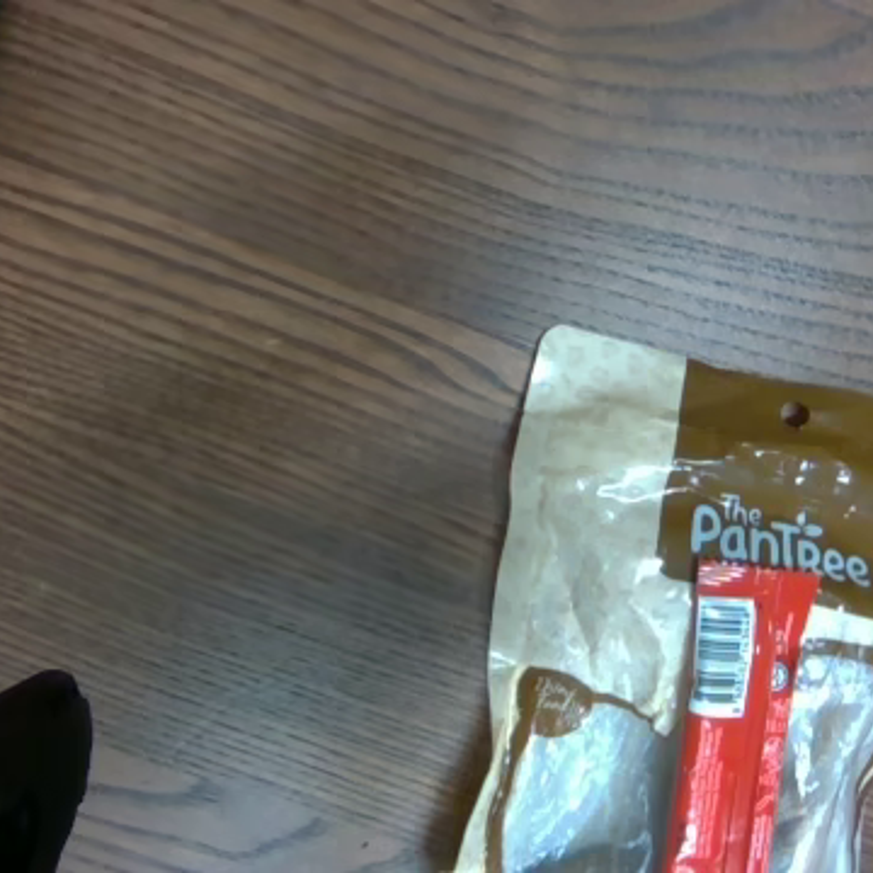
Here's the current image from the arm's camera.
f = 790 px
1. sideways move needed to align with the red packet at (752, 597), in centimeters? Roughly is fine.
7 to the right
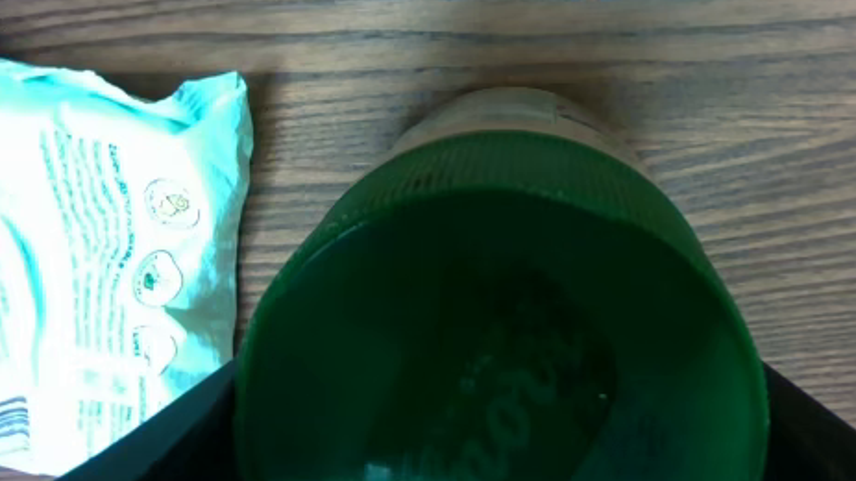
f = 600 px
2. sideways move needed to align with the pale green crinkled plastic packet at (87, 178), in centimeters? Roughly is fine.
9 to the left
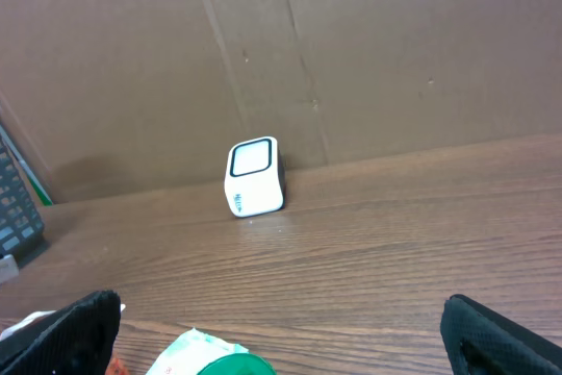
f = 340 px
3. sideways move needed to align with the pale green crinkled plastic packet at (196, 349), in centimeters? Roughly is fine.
8 to the left
